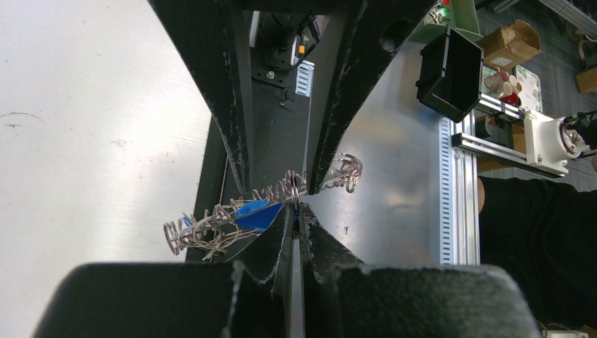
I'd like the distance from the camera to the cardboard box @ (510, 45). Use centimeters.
~223cm
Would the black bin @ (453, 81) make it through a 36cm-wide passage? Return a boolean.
true
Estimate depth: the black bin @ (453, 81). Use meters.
~0.74m
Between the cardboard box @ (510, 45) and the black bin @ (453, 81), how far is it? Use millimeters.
~2026mm
